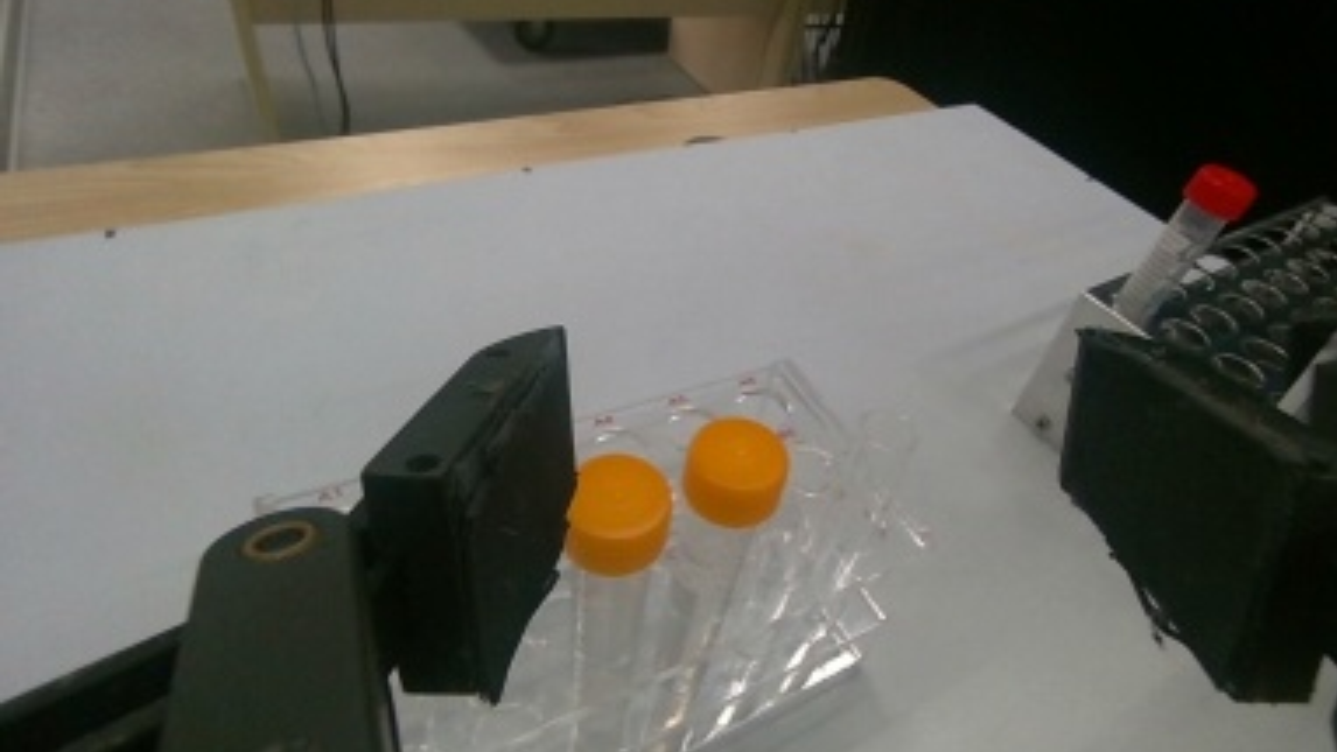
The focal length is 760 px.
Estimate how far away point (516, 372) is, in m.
0.087
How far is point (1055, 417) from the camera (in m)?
0.339
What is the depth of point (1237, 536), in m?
0.072
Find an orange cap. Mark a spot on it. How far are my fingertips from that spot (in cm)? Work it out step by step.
Where the fingertips would meet: at (810, 410), depth: about 11.2 cm
Orange cap: at (621, 498), depth: about 13.8 cm
Forward = object depth - fingertip depth = 13.8 - 11.2 = 2.6 cm
Right of the fingertips: about -3.2 cm
Down from the fingertips: about 1.8 cm
Distance = sqrt(forward^2 + right^2 + down^2) = sqrt(2.6^2 + (-3.2)^2 + 1.8^2) = 4.5 cm
